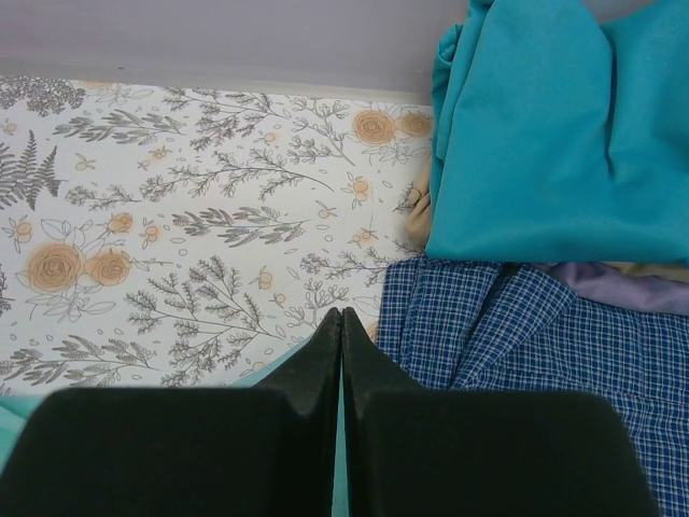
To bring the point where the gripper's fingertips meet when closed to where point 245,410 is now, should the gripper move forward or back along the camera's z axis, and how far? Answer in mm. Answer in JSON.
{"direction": "back", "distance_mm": 116}

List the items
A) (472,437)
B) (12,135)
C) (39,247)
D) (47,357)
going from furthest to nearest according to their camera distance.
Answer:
1. (12,135)
2. (39,247)
3. (47,357)
4. (472,437)

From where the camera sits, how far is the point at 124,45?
0.380 metres

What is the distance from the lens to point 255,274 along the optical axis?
334mm

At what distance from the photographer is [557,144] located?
0.982ft

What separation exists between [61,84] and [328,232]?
0.916 ft

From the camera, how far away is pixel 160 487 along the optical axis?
2.9cm

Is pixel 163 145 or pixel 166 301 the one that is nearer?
pixel 166 301

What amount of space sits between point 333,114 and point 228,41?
0.111 meters

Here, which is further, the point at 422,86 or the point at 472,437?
the point at 422,86

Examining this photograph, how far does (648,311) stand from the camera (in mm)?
316

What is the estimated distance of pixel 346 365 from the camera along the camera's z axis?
9.5 centimetres

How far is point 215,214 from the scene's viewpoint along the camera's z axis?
34.8 cm

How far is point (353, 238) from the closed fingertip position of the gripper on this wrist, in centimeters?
20.7

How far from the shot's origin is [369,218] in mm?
360

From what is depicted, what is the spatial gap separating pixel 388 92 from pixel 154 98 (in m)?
0.218

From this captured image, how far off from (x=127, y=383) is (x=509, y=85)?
0.346 meters

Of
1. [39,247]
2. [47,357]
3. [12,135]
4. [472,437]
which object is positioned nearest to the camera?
[472,437]

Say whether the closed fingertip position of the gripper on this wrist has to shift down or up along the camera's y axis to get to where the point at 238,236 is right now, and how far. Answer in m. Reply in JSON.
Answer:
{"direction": "up", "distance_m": 0.041}

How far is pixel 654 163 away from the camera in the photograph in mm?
284

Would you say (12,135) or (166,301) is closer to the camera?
(166,301)

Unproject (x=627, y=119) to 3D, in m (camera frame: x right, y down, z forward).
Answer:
(0.202, -0.103, 0.299)

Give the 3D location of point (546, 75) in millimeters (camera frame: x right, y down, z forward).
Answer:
(145, -135, 302)

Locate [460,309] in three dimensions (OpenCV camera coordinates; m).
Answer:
(0.083, 0.033, 0.303)

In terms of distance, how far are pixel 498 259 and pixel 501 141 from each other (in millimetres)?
86

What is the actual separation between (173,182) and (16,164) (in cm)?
12.9

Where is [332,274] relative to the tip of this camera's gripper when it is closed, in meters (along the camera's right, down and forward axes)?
(-0.009, -0.010, 0.191)
